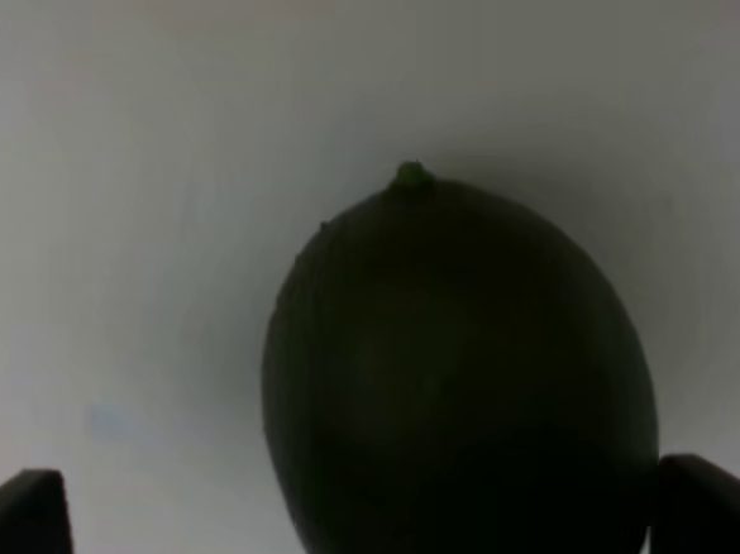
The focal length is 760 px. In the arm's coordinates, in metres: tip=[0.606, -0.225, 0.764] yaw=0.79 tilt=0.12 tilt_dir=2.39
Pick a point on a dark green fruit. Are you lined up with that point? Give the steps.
Dark green fruit: at (462, 393)
Going straight down, the gripper lands at: (352, 368)
Offset right in the picture ≈ 0.013 m
Offset up in the picture ≈ 0.024 m (measured in the arm's xy plane; from this camera angle, the point appears below the landing spot)
Picture right, in the arm's axes = (cos(yaw), sin(yaw)) = (cos(0.79), sin(0.79)) = (0.704, 0.710)
Picture up, in the arm's axes = (-sin(yaw), cos(yaw)) = (-0.710, 0.704)
Move = offset right * picture right + offset up * picture up = 0.013 * (0.704, 0.710) + 0.024 * (-0.710, 0.704) = (-0.008, 0.026) m
Goal = tip + move = (0.606, -0.225) + (-0.008, 0.026) = (0.598, -0.199) m
Length of the move = sqrt((-0.008)^2 + 0.026^2) = 0.027 m
Lined up (within 0.02 m)? 0.027 >= 0.02, so no
